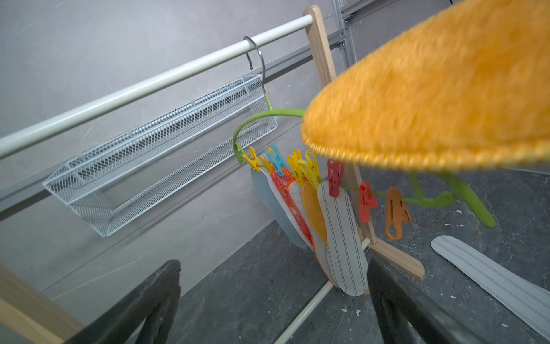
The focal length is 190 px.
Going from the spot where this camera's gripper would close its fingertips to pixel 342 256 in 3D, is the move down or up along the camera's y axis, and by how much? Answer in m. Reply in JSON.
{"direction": "down", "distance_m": 0.092}

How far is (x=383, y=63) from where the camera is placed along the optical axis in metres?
0.098

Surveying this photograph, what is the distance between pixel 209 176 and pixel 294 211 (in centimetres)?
30.1

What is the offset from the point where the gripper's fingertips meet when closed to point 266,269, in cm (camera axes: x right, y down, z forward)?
(-2.1, 21.0, 41.3)

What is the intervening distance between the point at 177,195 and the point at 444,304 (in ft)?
1.985

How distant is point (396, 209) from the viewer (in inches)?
8.04

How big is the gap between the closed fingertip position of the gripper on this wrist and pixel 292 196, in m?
0.247

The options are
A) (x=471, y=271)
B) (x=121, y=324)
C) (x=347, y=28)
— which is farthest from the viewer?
(x=347, y=28)

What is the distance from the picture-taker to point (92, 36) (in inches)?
15.79

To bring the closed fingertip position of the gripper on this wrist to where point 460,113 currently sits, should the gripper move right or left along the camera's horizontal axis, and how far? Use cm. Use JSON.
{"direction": "right", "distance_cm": 6.2}

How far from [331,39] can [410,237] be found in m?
0.607

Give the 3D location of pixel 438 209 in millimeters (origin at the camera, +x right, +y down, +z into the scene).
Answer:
(385, 100, 451)

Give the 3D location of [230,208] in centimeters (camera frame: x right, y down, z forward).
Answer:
(-13.9, 13.1, 60.9)

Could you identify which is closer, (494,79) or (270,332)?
(494,79)

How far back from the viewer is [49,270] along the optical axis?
429mm

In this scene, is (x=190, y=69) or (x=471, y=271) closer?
(x=190, y=69)

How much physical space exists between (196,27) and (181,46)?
62mm

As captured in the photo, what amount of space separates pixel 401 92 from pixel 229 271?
59.7 cm

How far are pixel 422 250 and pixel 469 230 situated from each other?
0.099 m

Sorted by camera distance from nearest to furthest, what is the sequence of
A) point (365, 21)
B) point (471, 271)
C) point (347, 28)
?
point (471, 271)
point (365, 21)
point (347, 28)

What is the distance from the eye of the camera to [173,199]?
0.528 metres

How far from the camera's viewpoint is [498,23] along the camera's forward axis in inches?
2.47

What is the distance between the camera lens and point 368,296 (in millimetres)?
367

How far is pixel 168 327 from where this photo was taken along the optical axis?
88mm

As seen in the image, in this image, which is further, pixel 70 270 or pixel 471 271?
pixel 70 270

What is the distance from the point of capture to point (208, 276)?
57.1cm

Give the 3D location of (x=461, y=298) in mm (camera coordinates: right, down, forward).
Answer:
(306, 205, 313)
